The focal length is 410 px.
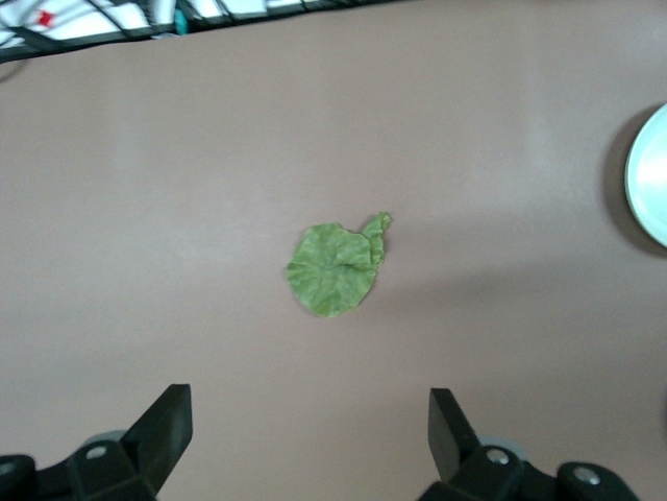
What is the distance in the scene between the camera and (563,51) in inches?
19.57

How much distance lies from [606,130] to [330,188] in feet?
1.155

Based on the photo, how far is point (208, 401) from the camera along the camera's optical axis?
1.673 feet

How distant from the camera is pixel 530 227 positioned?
1.656ft

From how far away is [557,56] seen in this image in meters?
0.497

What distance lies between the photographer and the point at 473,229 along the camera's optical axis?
1.655 ft

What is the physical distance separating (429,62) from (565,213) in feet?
0.832

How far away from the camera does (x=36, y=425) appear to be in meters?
0.510

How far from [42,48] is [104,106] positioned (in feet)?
0.329

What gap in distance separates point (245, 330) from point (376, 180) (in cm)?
24.9

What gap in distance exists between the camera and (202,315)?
19.93 inches

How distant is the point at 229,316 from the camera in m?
0.506

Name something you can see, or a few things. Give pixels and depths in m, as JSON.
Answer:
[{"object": "lettuce", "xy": [334, 269], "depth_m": 0.500}]

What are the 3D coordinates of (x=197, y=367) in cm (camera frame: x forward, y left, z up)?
(50.8, 17.6, -14.2)

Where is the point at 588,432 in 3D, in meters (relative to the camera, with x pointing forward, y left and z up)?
(0.514, -0.323, -0.228)
